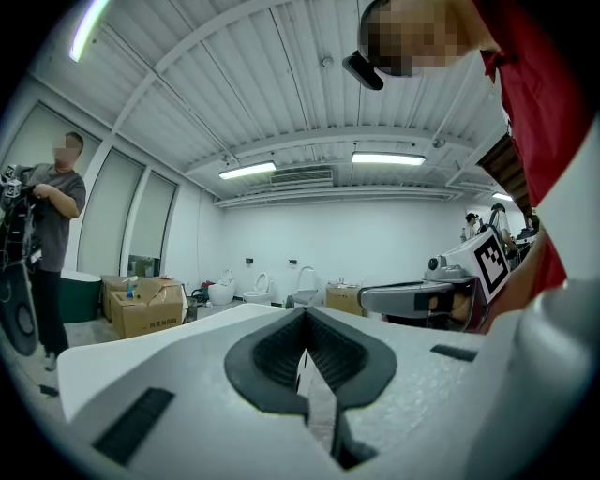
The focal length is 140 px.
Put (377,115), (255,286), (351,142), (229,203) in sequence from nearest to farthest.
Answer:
(377,115) → (351,142) → (255,286) → (229,203)

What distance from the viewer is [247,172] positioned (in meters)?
2.372

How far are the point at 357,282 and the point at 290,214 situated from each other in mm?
2269

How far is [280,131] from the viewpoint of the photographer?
1902 millimetres

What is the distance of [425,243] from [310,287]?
2838mm

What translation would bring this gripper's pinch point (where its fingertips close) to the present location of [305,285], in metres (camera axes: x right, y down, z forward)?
(0.049, 0.867, 2.650)

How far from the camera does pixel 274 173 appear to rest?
294.0 centimetres

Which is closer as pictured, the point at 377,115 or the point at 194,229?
the point at 377,115

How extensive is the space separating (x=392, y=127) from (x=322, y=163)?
131.7 centimetres

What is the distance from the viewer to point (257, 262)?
3.476 meters

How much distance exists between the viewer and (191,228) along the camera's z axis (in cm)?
293.4

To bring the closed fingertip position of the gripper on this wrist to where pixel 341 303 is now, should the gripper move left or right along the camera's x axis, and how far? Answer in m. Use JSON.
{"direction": "right", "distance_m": 0.627}

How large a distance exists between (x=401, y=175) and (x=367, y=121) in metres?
1.712

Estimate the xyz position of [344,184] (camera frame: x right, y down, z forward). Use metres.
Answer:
(1.047, -1.378, 3.320)

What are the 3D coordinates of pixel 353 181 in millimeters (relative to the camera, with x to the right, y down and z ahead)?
(1238, -1401, 3165)

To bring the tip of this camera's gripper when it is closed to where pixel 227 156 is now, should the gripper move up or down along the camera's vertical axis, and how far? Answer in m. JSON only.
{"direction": "up", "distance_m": 1.421}

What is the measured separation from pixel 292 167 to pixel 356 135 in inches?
50.93

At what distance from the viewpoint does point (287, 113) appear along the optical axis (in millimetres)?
1586

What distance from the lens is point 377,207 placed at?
3103 mm

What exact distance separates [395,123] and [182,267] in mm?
4871

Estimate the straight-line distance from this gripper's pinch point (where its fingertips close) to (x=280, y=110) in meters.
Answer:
2.325

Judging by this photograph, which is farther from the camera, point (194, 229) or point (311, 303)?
point (194, 229)

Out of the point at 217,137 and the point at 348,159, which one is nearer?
the point at 217,137

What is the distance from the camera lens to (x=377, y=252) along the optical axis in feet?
9.600

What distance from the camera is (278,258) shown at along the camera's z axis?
3.373 metres

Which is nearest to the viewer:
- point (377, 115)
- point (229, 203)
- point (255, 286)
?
point (377, 115)

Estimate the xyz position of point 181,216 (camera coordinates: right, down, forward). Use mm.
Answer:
(-2760, -537, 2650)
